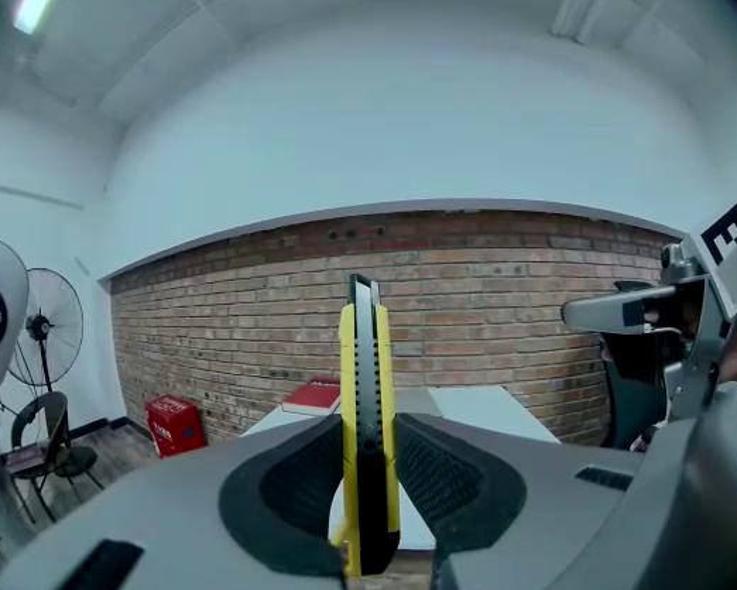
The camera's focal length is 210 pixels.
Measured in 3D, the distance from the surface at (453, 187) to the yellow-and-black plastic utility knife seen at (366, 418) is 74.2 centimeters.
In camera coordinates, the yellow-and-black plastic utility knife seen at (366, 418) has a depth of 9.5 centimeters.
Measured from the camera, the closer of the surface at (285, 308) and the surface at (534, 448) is the surface at (534, 448).
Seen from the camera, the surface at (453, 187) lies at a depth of 64.1 centimeters.
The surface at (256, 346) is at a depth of 87.7 centimeters.
